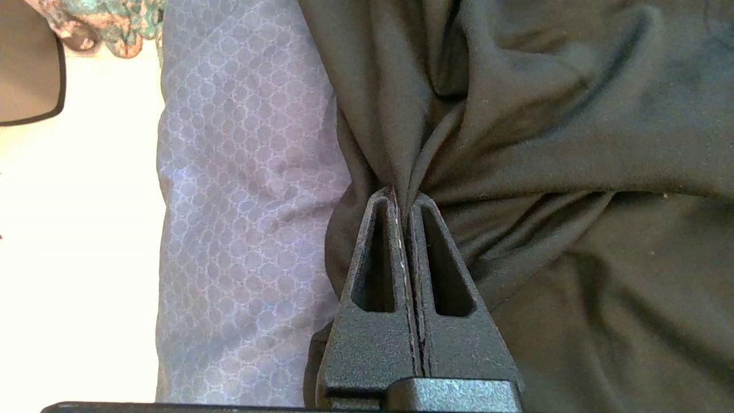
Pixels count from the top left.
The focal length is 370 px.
### If I'm looking through this camera, how far away is pixel <351, 138>? [meters] Reply in plain English.
The distance from the camera to pixel <351, 138> is 0.136 m.

### Guess how far pixel <258, 328> is from the lens. [meters] Reply in plain English.
The distance between the lens and pixel <258, 328> is 0.139 m.

### Find the garment. Give the pixel, then the depth in meters.
<573, 143>, 0.130 m

